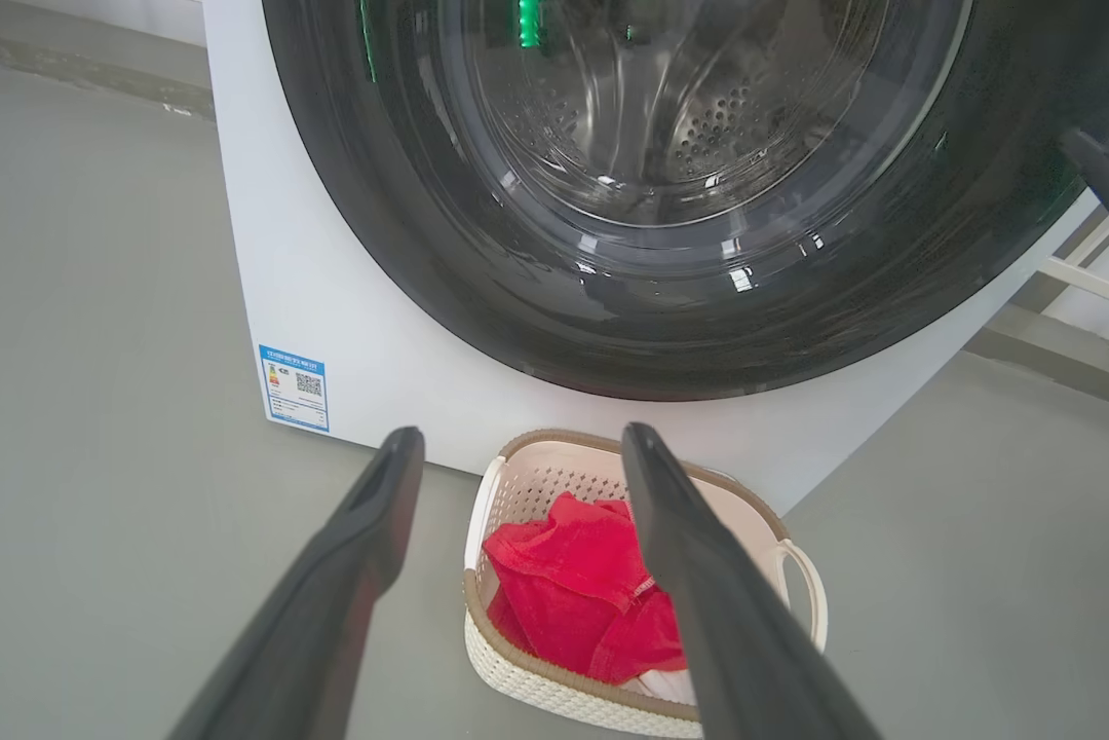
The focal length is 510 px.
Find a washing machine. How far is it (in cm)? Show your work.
Pixel: (679, 214)
Endpoints: (237, 256), (1046, 256)
Size in the image = 1046 - 237 = 809 px
True size ≈ 58.3 cm
Depth = focal length × true size / size in the image = 510 × 58.3 / 809 = 36.8 cm
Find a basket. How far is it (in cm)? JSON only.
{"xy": [556, 460], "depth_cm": 49.3}
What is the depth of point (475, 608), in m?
0.34
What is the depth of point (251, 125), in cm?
33.7
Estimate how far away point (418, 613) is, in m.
0.45
